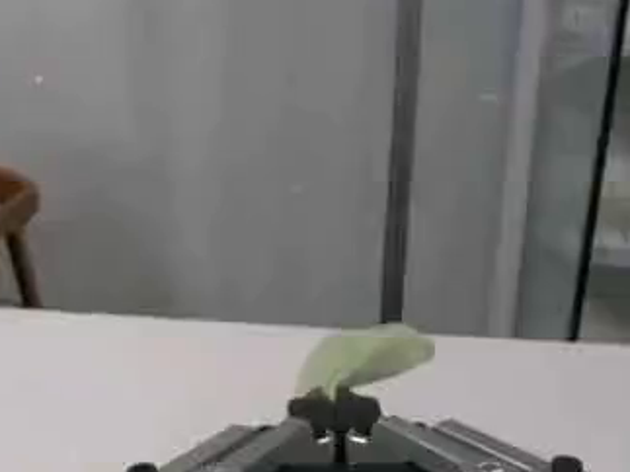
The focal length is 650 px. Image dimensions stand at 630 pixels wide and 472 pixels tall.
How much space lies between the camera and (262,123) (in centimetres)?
184.1

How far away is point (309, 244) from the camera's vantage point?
1901mm

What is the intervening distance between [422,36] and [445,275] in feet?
2.189

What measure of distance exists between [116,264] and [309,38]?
2.878 ft

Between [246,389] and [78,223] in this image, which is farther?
[78,223]

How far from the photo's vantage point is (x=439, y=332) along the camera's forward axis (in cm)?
191.8

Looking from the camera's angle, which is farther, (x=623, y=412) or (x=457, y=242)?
(x=457, y=242)

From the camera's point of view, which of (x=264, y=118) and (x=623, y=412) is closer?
(x=623, y=412)

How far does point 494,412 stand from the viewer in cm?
45.4

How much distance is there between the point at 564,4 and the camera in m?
1.339

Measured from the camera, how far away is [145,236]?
1.941 meters

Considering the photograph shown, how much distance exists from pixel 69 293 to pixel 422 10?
52.43 inches

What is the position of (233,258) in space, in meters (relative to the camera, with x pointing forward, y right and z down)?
(1.932, -0.245, 0.069)

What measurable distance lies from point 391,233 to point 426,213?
0.114 meters

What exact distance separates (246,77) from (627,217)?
3.428 ft

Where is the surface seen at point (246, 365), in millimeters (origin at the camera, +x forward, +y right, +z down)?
(514, -55, 104)

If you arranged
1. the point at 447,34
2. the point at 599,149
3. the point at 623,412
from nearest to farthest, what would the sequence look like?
the point at 623,412 → the point at 599,149 → the point at 447,34

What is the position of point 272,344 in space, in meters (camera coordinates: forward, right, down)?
(0.558, -0.037, 0.094)

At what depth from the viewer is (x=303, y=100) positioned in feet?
5.961

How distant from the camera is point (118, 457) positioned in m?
0.389

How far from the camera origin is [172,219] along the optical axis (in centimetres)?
192.1

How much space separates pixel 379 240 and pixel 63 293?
99.4cm

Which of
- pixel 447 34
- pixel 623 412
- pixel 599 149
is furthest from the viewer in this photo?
pixel 447 34
